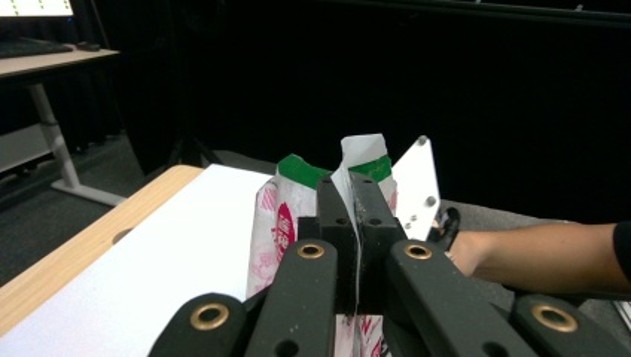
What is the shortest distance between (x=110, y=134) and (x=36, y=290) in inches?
87.63

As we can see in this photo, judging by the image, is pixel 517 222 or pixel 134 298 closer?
pixel 134 298

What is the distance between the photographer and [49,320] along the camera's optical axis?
384 millimetres

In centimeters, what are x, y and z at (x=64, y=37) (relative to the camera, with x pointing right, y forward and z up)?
(-147.0, 188.3, 82.6)

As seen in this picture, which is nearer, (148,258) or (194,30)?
(148,258)

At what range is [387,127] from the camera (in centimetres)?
139.7

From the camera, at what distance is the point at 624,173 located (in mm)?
1229

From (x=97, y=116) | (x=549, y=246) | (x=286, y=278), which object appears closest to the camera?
(x=286, y=278)

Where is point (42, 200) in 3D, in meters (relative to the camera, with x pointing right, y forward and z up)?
(-1.404, 1.651, -0.115)

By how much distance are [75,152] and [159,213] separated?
79.82 inches

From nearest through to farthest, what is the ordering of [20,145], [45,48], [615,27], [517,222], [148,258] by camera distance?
[148,258]
[615,27]
[45,48]
[20,145]
[517,222]

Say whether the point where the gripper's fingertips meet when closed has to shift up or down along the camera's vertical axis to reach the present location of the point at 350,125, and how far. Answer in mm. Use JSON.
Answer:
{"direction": "up", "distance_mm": 240}

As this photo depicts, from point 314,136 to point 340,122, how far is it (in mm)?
147

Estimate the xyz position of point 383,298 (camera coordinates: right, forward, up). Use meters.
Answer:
(0.017, 0.080, -0.030)

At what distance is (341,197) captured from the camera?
0.102m

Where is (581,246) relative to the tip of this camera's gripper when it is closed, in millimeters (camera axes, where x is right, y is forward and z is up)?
(318, 281, -77)

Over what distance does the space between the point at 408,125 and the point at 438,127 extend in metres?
0.120

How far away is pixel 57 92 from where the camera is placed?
6.276ft

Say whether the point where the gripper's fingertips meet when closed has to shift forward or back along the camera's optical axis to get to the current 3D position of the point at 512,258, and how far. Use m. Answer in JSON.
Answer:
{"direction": "forward", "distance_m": 0.285}

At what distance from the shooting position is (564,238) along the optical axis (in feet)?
1.318

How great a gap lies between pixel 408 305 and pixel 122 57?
152.8 centimetres

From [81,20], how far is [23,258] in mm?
1431

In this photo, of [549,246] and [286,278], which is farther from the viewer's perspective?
[549,246]

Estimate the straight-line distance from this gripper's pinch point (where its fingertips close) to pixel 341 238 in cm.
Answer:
3.1

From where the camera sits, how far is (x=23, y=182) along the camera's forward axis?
1768mm

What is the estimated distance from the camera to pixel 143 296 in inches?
16.58

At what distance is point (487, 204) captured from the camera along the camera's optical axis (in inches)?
57.80
